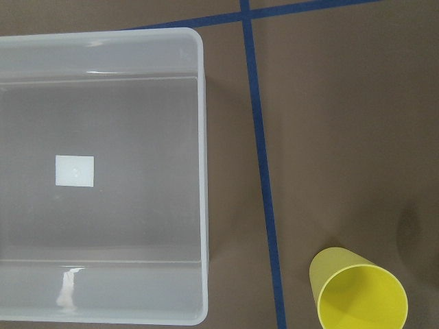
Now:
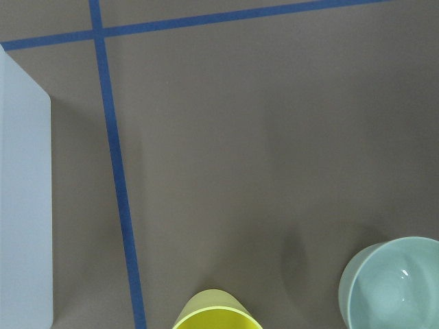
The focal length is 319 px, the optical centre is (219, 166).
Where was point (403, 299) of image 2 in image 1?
out of view
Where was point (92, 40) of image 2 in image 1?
[240, 22]
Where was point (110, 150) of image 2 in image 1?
[254, 126]
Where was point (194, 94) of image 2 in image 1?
[331, 76]
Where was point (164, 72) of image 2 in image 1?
[304, 55]
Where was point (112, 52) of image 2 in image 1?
[258, 34]
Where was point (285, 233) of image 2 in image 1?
[404, 206]
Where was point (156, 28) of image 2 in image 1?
[299, 10]
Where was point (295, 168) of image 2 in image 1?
[419, 149]
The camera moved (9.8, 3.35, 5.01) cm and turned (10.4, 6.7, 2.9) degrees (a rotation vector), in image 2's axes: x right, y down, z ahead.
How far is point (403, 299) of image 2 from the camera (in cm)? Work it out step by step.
In image 1: out of view, so can't triangulate
Depth ≈ 29.8 cm
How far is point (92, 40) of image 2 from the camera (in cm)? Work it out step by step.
In image 1: (240, 22)
Lens distortion: small
Without the rotation = (240, 22) rotated by (-10.4, -6.7, -2.9) degrees = (197, 87)
Parallax in x = 197 - 92 = 105 px
Pixels from centre = 197 - 219 = -22 px
Depth = (focal length × move right - pixels from centre × move ahead) / parallax = (319 × 9.8 - (-22) × 5.01) / 105 = (3126.2 - (-110.22)) / 105 = 3236.42 / 105 = 30.8 cm
